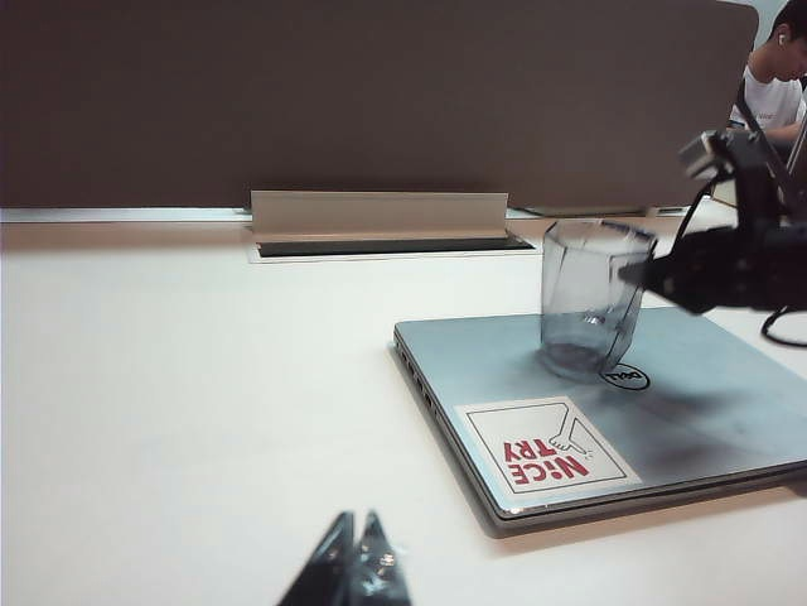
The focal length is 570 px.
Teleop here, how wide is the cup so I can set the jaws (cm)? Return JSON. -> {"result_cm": 7.5}
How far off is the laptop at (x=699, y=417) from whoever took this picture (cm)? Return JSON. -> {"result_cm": 42.0}
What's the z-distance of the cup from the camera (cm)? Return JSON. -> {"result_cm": 43.6}
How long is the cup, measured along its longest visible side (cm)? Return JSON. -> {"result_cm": 13.0}
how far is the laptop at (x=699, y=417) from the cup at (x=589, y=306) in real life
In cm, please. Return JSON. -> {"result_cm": 11.1}
